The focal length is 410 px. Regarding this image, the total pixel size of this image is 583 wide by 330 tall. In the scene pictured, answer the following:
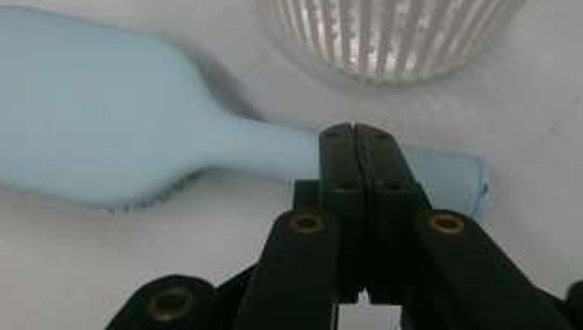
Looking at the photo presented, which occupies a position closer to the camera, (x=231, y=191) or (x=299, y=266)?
(x=299, y=266)

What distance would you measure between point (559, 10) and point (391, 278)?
0.170 metres

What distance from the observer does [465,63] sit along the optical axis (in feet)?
0.567

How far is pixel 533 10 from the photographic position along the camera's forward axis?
0.177m

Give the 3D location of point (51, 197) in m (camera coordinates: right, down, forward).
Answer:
(-0.085, 0.011, 0.153)

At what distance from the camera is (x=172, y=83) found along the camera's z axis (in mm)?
153

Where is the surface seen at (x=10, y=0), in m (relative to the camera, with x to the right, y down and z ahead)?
(-0.145, -0.085, 0.218)

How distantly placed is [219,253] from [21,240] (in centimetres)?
8.7

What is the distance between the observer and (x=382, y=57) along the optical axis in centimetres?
14.7

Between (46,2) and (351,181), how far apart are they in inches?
8.35

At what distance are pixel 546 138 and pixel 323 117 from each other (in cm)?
9.4

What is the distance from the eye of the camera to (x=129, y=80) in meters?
0.153

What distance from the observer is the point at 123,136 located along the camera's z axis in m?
0.148

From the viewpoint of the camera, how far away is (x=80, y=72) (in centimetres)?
15.4

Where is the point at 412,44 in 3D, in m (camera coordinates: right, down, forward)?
(0.043, -0.043, 0.140)

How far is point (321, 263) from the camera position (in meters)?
0.062

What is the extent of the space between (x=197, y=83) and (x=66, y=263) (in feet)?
0.310

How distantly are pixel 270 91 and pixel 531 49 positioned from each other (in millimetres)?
118

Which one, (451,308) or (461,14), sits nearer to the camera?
(451,308)

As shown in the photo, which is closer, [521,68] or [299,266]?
[299,266]

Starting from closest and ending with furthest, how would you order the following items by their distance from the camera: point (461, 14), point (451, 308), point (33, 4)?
point (451, 308), point (461, 14), point (33, 4)

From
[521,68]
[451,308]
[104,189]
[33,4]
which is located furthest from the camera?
[33,4]

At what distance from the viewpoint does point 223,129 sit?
0.150 meters
